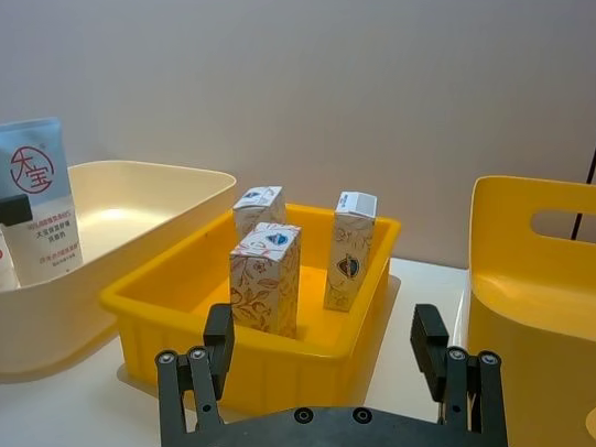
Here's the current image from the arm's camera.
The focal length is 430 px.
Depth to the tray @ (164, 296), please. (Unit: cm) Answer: 35.9 centimetres
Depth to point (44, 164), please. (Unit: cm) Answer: 35.1 centimetres
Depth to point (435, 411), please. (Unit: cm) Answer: 30.7 centimetres
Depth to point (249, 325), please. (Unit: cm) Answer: 30.9 centimetres
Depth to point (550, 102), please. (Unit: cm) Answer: 42.3 centimetres
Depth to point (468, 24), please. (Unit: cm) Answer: 42.5 centimetres
